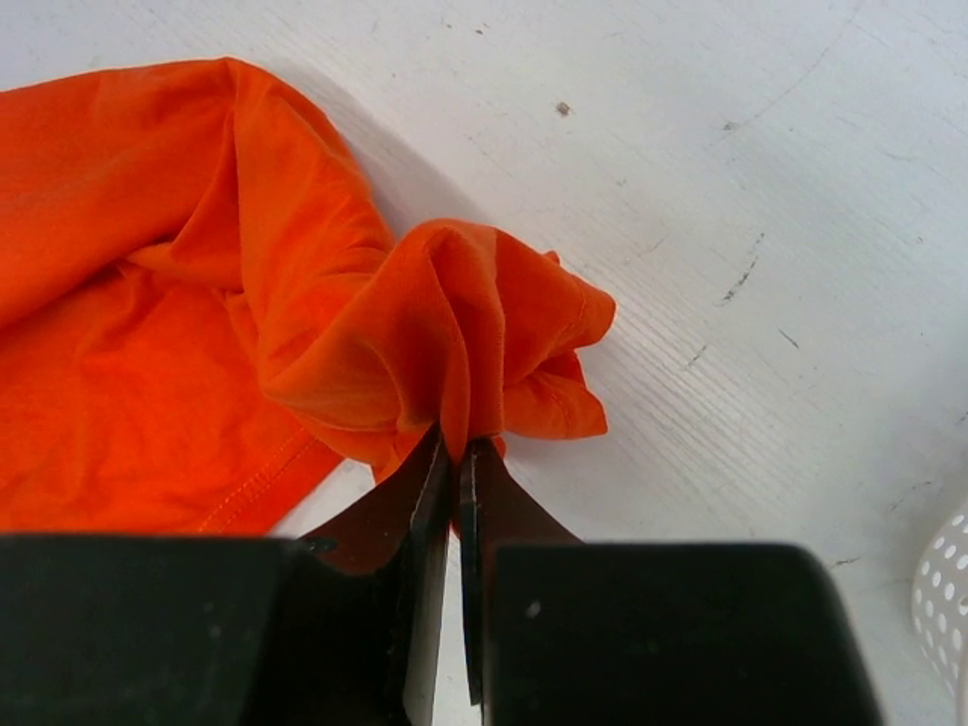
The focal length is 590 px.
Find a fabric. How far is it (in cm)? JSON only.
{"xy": [220, 328], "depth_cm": 28.0}
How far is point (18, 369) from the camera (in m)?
0.290
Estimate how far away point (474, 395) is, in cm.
13.4
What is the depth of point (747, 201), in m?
0.257
